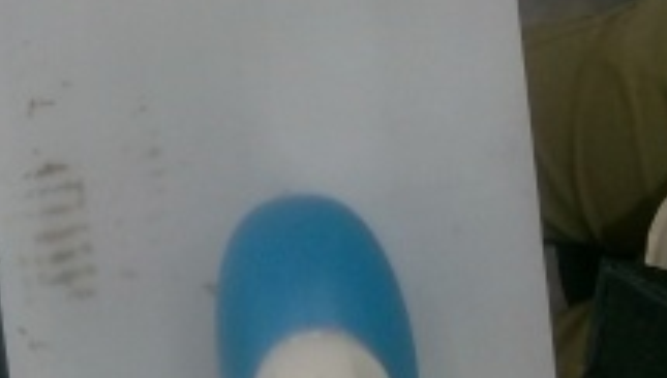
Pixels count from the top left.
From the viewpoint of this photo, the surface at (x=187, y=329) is 33.3 centimeters away.
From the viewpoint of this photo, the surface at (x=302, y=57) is 34.1 centimeters away.
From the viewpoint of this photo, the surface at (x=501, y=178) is 34.7 centimeters away.
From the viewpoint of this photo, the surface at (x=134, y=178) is 33.3 centimeters away.
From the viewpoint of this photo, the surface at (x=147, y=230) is 33.3 centimeters away.
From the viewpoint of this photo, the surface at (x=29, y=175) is 32.9 centimeters away.
